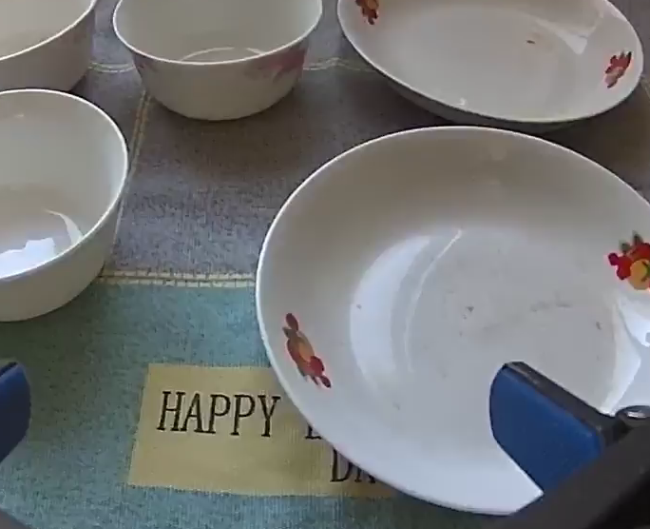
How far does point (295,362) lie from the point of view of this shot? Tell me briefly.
The photo places point (295,362) at a depth of 0.247 m.

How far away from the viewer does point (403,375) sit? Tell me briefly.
The photo places point (403,375) at a depth of 0.268 m.

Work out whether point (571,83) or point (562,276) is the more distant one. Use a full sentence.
Seen from the camera, of point (571,83) and point (562,276) the further one is point (571,83).

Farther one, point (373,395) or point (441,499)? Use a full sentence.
Of point (373,395) and point (441,499), the more distant from the viewpoint is point (373,395).

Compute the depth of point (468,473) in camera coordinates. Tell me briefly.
Point (468,473) sits 0.234 m from the camera.

